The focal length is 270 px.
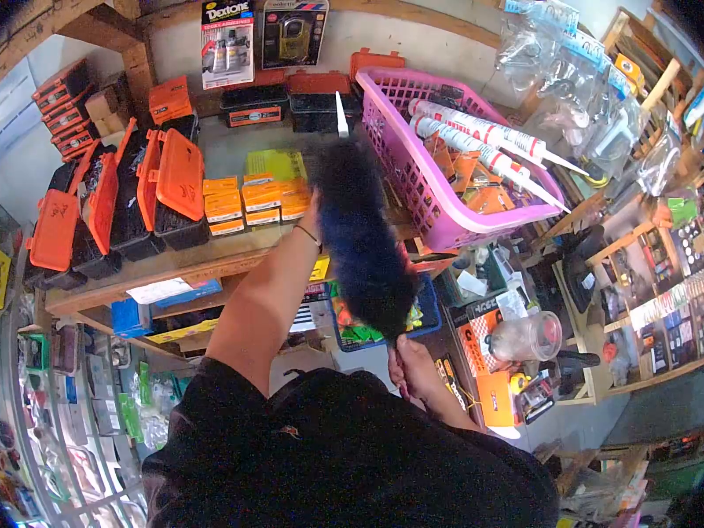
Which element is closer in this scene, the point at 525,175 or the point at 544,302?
the point at 525,175

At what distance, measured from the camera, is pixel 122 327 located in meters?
0.457

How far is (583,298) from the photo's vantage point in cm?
149.7

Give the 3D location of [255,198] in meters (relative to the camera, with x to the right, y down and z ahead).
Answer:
(-0.133, -0.091, 0.351)

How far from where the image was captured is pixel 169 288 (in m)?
0.362

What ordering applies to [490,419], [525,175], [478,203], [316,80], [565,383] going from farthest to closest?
[565,383] → [490,419] → [316,80] → [525,175] → [478,203]

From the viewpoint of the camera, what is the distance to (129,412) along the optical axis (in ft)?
1.861

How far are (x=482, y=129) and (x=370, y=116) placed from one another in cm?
22.2

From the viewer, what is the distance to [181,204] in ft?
0.920

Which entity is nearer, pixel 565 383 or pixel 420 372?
pixel 420 372

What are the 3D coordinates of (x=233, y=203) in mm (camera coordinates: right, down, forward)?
(-159, -82, 335)

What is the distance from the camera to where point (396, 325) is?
1.274ft

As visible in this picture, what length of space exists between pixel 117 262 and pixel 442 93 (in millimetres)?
756

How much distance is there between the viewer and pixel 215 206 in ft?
1.061

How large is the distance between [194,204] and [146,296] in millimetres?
183

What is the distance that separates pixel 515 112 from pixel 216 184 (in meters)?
0.967

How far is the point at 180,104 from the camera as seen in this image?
1.252ft

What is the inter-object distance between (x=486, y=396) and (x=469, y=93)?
91.4cm

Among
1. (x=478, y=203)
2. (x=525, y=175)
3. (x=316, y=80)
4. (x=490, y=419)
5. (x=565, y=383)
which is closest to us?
(x=478, y=203)

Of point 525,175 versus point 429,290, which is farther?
point 429,290

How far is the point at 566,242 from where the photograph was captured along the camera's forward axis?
157.0 cm

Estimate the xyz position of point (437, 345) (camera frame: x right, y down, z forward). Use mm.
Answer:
(348, 329, 1025)

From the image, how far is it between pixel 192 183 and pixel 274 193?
4.74 inches
